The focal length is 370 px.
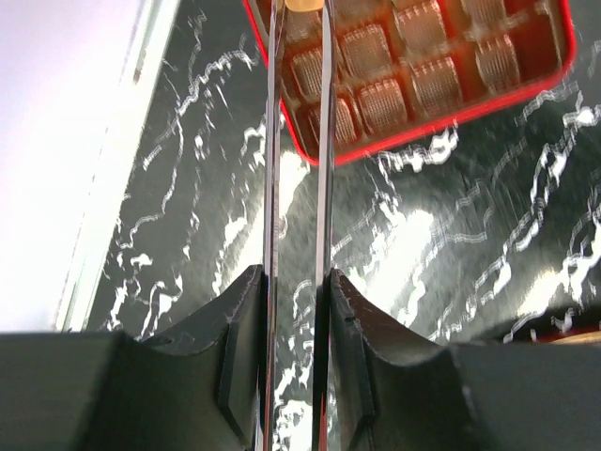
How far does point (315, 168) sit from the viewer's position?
315 mm

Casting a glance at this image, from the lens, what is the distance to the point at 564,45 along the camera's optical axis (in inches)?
8.69

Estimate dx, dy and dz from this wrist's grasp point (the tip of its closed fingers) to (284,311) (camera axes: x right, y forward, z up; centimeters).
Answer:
(-1.5, 20.3, -6.0)

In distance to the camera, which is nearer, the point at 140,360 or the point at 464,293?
the point at 140,360

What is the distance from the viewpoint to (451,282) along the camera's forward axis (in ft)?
1.055

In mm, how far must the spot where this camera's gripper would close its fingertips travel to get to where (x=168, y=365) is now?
107

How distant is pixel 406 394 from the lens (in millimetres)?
46

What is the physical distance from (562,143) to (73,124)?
0.412 m

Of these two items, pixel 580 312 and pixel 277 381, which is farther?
pixel 277 381

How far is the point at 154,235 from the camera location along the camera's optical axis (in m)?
0.352

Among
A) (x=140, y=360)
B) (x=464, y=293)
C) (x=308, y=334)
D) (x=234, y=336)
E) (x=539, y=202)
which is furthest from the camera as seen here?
(x=308, y=334)

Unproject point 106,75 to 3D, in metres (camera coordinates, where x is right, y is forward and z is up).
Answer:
(-0.171, 0.317, 0.134)

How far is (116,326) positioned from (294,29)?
335 millimetres

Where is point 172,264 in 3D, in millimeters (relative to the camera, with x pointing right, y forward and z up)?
(-127, 357, -35)

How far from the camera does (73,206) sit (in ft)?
1.154

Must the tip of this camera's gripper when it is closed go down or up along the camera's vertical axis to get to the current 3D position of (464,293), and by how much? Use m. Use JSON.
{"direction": "down", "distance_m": 0.038}

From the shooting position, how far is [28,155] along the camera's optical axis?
1.107 feet

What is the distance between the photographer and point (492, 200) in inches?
11.82

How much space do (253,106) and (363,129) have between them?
0.095m

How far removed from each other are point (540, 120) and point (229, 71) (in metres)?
0.252

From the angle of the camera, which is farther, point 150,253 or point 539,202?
point 150,253

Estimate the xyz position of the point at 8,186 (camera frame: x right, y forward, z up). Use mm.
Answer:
(-280, 346, 41)

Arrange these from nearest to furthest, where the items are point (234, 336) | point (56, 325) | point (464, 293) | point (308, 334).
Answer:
point (234, 336), point (464, 293), point (308, 334), point (56, 325)

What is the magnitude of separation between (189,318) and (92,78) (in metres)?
0.314

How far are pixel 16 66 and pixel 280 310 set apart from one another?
1.061 feet

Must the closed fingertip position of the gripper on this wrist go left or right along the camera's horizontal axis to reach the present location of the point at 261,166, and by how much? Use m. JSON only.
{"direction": "left", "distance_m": 0.034}

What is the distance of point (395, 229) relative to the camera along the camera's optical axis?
1.042 ft
